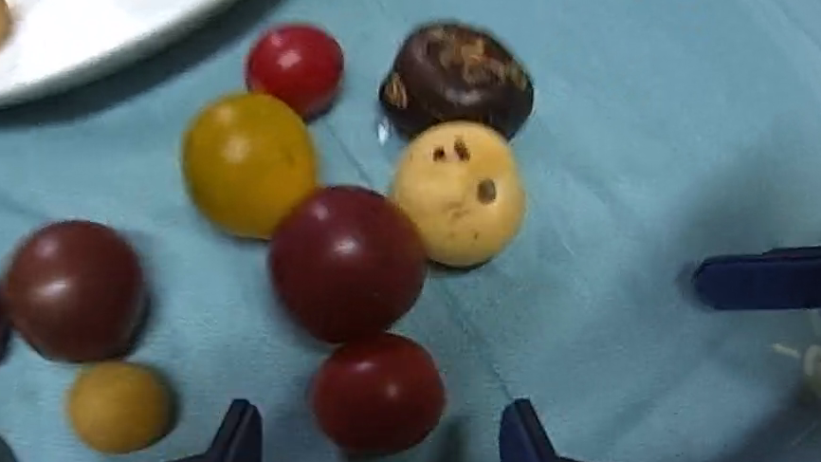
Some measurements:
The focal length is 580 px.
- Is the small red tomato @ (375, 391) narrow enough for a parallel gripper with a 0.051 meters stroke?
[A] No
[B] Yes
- [B]
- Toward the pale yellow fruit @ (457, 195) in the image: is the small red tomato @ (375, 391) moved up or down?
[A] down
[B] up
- [B]
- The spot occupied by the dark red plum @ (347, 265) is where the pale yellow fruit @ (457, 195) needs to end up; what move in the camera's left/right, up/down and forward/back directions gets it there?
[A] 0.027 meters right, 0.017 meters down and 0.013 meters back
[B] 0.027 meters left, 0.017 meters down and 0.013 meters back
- [B]
